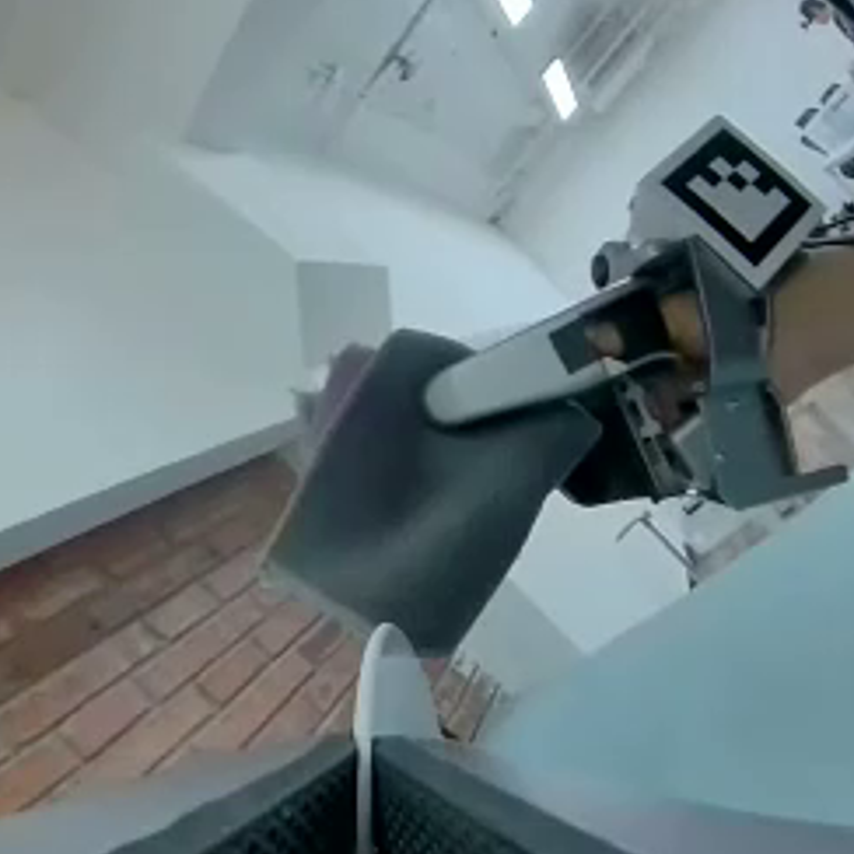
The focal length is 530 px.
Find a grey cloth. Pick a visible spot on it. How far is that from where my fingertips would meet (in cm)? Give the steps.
Where the fingertips would meet: pixel (393, 720), depth ≈ 11.0 cm
Grey cloth: pixel (411, 519), depth ≈ 22.4 cm
Ahead = object depth - fingertip depth = 22.4 - 11.0 = 11.4 cm
Right of the fingertips ≈ 1.5 cm
Down from the fingertips ≈ -3.5 cm
Total distance = √(ahead² + right² + down²) = √(11.4² + 1.5² + (-3.5)²) = 12.0 cm
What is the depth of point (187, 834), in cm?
6.7
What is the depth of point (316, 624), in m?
0.889
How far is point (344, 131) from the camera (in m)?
2.945
